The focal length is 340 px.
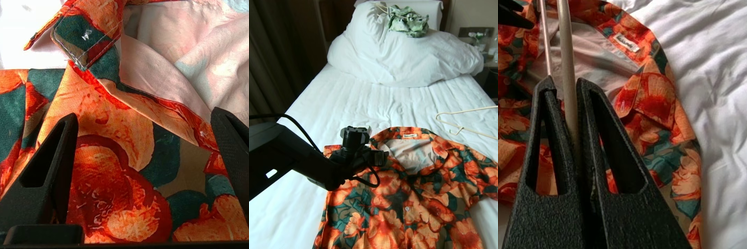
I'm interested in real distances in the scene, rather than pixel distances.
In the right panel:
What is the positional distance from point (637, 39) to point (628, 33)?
19 millimetres

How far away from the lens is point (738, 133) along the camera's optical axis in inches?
20.31

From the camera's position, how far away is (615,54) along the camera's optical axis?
586mm

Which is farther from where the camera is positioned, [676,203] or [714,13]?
[714,13]

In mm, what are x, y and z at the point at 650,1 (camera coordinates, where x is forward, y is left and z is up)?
(694, -54, 248)

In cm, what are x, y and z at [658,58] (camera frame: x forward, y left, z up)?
(53.1, -5.1, 10.0)

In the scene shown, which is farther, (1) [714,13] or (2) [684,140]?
(1) [714,13]

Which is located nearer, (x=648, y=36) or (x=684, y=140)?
(x=684, y=140)

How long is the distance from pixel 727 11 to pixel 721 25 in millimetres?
46

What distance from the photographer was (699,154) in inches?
18.41

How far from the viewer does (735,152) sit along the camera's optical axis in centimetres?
49.6

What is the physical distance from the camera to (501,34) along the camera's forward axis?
1.930 ft

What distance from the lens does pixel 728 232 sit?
1.389 ft

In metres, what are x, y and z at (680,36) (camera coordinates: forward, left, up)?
(0.631, -0.100, 0.157)

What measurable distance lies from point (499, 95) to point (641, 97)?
0.211m

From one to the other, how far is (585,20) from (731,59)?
0.853 ft

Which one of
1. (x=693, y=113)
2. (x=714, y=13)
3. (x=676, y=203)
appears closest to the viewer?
(x=676, y=203)

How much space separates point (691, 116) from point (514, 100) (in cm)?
26.2

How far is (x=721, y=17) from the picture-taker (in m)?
0.677

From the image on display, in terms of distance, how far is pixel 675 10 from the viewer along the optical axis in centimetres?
67.7

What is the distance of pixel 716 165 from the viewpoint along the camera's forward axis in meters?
0.479

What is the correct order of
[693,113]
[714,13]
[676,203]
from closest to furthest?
[676,203]
[693,113]
[714,13]

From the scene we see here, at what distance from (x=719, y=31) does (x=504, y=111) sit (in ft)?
1.355
